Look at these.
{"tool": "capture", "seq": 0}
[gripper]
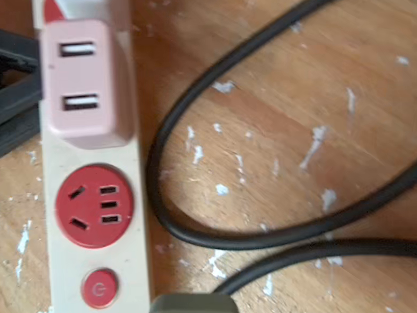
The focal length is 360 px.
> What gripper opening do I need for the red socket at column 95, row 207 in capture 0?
1.5 inches.
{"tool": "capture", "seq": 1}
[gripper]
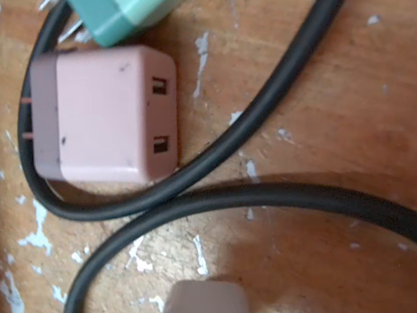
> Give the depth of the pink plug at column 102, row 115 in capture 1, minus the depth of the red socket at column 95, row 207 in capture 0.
-2.1 inches.
